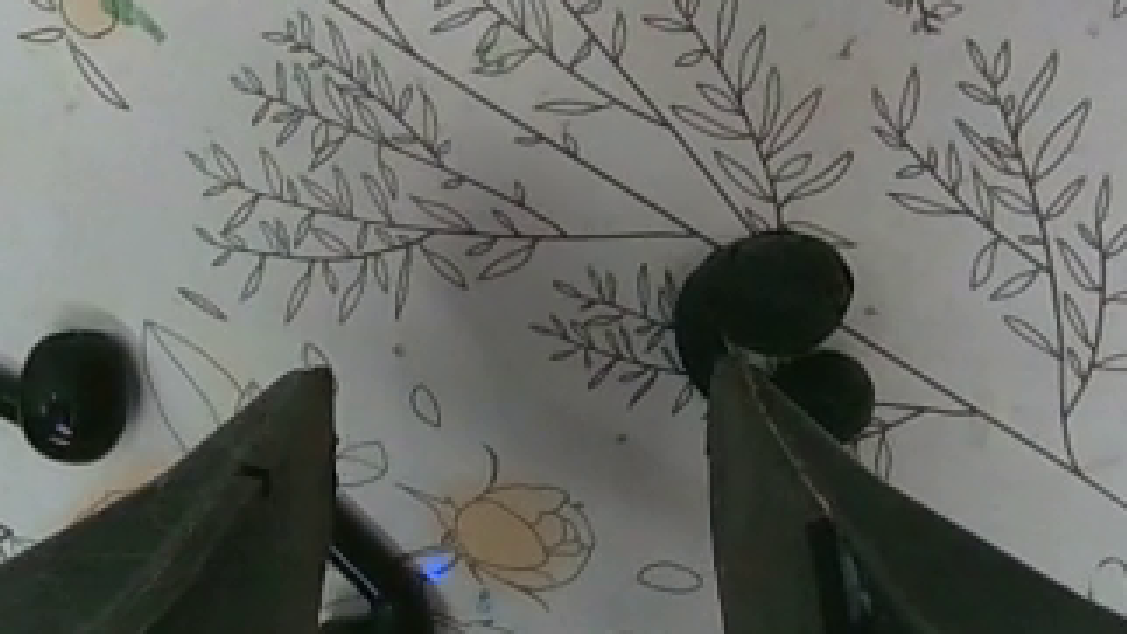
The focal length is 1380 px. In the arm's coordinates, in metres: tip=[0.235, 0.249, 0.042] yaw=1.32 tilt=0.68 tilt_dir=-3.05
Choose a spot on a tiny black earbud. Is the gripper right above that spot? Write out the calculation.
Tiny black earbud: at (68, 401)
Going straight down, the gripper lands at: (582, 319)
Gap right in the picture: about -0.070 m
Gap up in the picture: about -0.015 m
Picture right, in the arm's axes = (cos(yaw), sin(yaw)) = (cos(1.32), sin(1.32)) = (0.248, 0.969)
Picture up, in the arm's axes = (-sin(yaw), cos(yaw)) = (-0.969, 0.248)
Move = gap right * picture right + gap up * picture up = -0.070 * (0.248, 0.969) + (-0.015) * (-0.969, 0.248) = (-0.003, -0.072) m
Target = tip + move = (0.235, 0.249) + (-0.003, -0.072) = (0.232, 0.177) m
Distance to move = sqrt((-0.003)^2 + (-0.072)^2) = 0.072 m
Lined up (within 0.02 m)? 0.072 >= 0.02, so no
